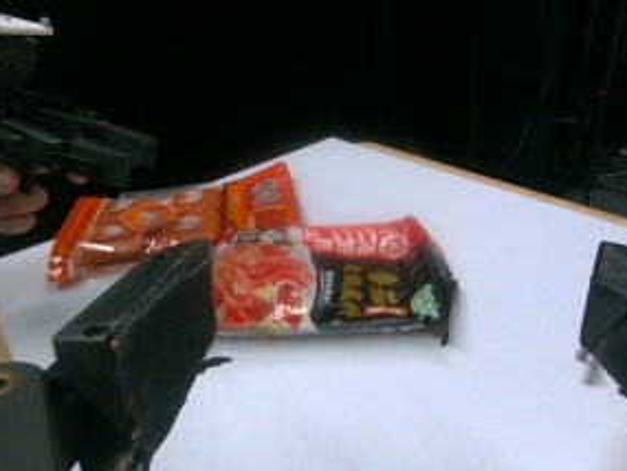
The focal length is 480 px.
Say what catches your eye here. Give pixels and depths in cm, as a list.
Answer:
- packets [326,274]: 40.0 cm

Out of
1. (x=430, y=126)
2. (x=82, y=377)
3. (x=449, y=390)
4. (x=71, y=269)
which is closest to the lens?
(x=82, y=377)

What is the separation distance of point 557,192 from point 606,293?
1865mm

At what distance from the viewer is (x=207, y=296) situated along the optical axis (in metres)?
0.094

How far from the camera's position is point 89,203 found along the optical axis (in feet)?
1.947

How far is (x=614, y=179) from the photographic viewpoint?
6.119 ft

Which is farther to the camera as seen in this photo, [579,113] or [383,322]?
[579,113]

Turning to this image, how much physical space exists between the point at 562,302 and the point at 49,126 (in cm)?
41.2

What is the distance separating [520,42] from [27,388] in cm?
160.4

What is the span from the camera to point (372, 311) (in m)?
0.355

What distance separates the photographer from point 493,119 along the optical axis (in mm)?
1559

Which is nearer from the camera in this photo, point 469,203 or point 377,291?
point 377,291

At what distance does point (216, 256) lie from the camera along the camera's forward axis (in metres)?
0.430

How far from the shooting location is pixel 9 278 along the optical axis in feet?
1.658

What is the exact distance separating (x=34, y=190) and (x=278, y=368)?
0.723 ft

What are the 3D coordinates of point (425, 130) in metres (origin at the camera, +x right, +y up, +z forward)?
(0.407, 0.376, 1.703)

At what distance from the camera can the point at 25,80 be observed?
35.1 cm

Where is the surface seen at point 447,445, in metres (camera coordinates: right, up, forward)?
(0.080, -0.126, 0.276)
